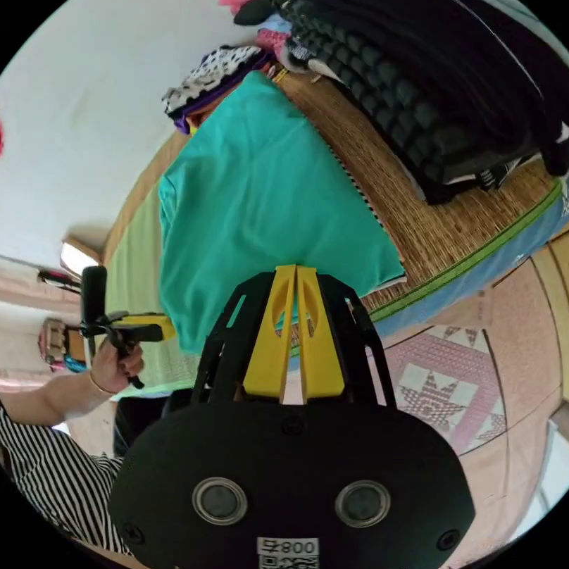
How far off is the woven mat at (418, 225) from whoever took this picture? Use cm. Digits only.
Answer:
17.6
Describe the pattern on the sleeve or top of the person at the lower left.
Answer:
Black and white stripes
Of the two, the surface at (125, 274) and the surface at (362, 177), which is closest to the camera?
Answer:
surface at (362, 177)
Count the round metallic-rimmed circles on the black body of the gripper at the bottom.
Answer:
There are two round metallic-rimmed circles.
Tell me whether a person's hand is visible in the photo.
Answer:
Yes, a person's hand is visible on the left.
